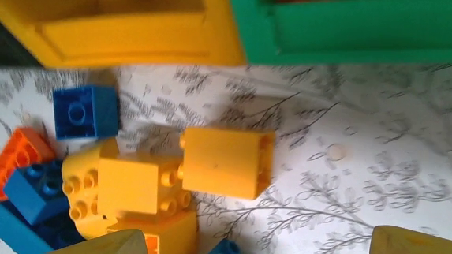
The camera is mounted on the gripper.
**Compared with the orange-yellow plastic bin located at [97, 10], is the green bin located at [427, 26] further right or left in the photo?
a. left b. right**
b. right

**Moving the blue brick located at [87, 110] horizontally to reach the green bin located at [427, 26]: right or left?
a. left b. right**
b. right

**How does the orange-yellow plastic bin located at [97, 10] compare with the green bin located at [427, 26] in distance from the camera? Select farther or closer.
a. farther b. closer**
a. farther

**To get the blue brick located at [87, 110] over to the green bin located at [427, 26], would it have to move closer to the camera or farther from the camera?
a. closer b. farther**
a. closer

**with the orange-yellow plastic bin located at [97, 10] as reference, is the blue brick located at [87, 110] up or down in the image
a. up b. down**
b. down

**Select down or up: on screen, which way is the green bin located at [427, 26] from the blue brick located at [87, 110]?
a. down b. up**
b. up

